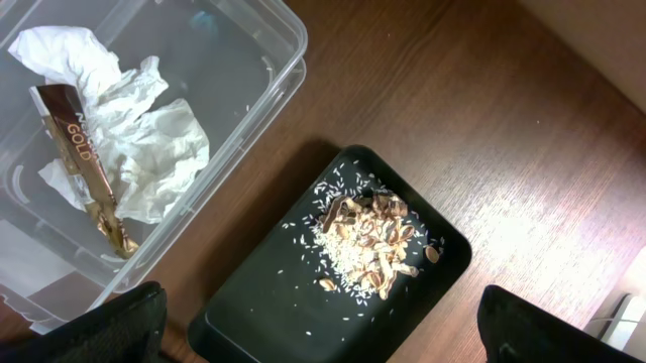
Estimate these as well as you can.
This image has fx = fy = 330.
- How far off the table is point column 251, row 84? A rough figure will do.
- It's 0.00 metres up.
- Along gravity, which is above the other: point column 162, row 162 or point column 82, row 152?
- Point column 82, row 152 is higher.
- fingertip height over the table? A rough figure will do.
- The drop is 0.28 metres.
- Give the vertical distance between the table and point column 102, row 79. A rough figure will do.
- Its height is 0.04 metres.
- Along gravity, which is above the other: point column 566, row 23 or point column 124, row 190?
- Point column 124, row 190 is higher.
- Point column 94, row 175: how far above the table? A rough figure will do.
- It's 0.05 metres up.
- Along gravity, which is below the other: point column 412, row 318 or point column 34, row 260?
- It's point column 412, row 318.
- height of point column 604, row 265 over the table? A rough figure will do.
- It's 0.00 metres up.
